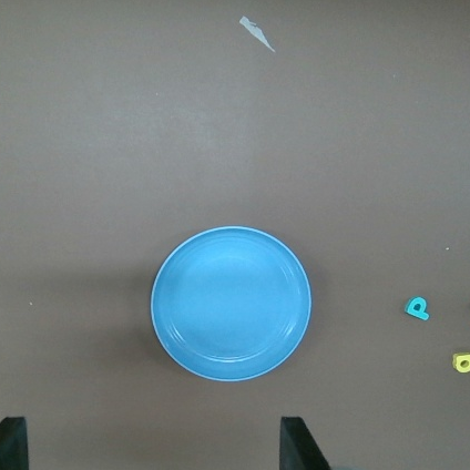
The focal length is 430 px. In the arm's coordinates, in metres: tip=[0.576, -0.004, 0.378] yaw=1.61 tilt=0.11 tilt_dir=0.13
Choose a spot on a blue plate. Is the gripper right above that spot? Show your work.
Blue plate: pixel (231, 295)
Going straight down, the gripper lands at: (170, 258)
Gap right in the image ≈ 0.075 m
Gap up in the image ≈ -0.052 m
Image right, in the arm's axes = (cos(yaw), sin(yaw)) = (cos(1.61), sin(1.61)) = (-0.039, 0.999)
Image up, in the arm's axes = (-sin(yaw), cos(yaw)) = (-0.999, -0.039)
Move = gap right × image right + gap up × image up = 0.075 × (-0.039, 0.999) + (-0.052) × (-0.999, -0.039) = (0.049, 0.077) m
Goal = tip + move = (0.576, -0.004) + (0.049, 0.077) = (0.625, 0.073) m
Distance to move = √(0.049² + 0.077²) = 0.091 m
Lined up (within 0.02 m)? 0.091 ≥ 0.02, so no
